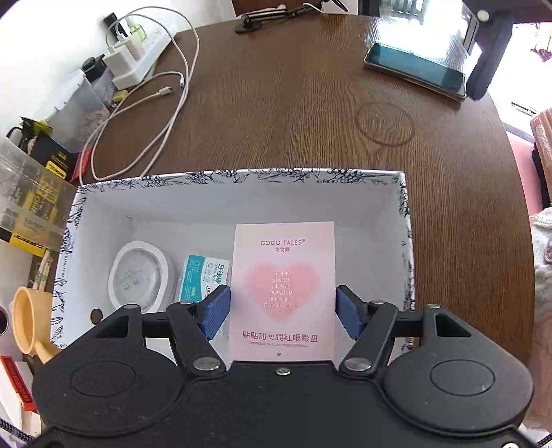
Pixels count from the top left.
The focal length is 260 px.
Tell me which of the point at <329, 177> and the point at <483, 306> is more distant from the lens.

The point at <483, 306>

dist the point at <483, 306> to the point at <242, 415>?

0.247 metres

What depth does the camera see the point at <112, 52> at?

0.316 metres

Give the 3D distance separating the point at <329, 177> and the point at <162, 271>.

0.169 metres

